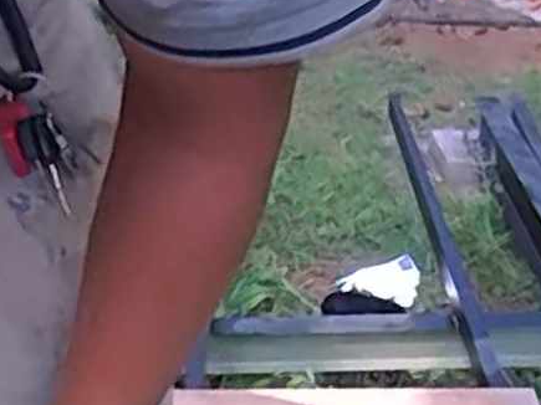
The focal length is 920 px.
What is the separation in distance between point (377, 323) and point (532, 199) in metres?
0.551

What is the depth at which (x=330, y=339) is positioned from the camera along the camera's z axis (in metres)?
1.835

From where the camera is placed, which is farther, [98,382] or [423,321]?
[423,321]

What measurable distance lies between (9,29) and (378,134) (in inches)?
88.70

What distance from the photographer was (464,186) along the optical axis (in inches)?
99.94

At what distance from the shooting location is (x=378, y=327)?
6.061 ft

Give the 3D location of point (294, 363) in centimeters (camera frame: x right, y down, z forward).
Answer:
(4.8, 31.5, 180.0)

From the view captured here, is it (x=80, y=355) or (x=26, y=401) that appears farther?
(x=26, y=401)

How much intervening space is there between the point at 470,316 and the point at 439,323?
0.506 ft

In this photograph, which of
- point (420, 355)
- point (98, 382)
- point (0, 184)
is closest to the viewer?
point (98, 382)

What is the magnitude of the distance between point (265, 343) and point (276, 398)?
37.1 cm

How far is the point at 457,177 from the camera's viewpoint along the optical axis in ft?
8.615

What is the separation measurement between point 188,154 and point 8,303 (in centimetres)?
19.9

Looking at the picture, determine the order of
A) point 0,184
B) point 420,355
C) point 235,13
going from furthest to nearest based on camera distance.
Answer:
1. point 420,355
2. point 0,184
3. point 235,13

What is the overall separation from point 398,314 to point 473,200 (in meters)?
0.731

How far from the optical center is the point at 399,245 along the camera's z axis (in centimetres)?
240.6

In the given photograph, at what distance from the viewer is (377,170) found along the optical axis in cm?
260.9

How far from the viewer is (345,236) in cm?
248.1

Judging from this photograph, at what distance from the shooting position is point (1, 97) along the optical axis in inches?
19.88

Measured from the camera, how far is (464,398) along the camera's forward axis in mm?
1385

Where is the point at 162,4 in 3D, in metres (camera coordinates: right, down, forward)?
(-0.034, -0.063, 0.299)

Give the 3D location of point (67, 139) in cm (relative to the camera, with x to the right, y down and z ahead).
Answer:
(-11.0, -3.4, 51.9)

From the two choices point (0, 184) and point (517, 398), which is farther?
point (517, 398)
